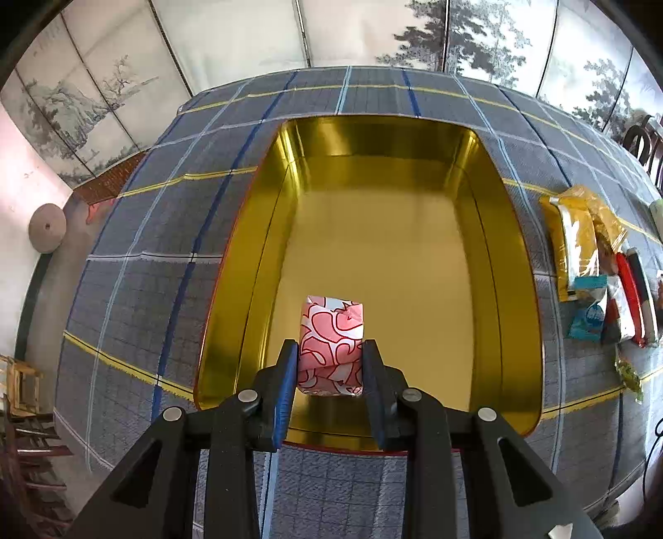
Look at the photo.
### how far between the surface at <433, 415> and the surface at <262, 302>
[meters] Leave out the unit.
0.137

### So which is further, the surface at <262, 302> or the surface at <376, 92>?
surface at <376, 92>

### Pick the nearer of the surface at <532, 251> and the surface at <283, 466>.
surface at <283, 466>

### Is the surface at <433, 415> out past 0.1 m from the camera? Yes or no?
no

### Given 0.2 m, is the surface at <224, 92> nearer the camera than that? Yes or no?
no

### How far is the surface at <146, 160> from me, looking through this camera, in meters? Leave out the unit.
0.305

